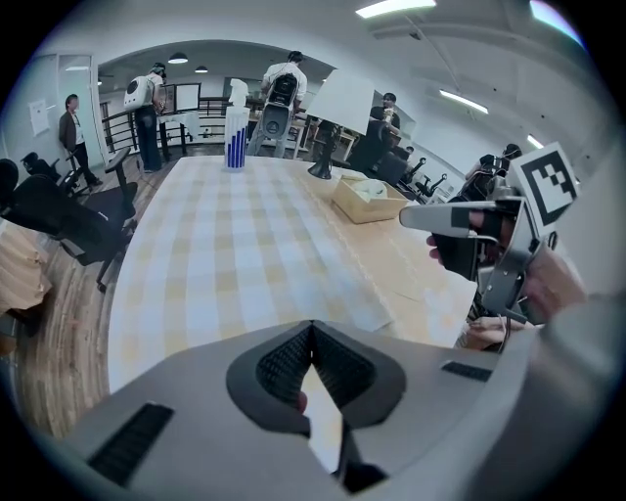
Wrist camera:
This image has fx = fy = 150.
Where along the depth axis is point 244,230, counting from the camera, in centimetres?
Roughly 25.0 cm.
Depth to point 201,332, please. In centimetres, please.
Roughly 13.2 cm.
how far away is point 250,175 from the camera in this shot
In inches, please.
Roughly 15.4 in.
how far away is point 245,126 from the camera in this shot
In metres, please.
Roughly 0.304 m.
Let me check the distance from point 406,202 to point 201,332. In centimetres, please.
Roughly 58.4 cm.
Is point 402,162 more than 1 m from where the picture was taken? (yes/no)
No.
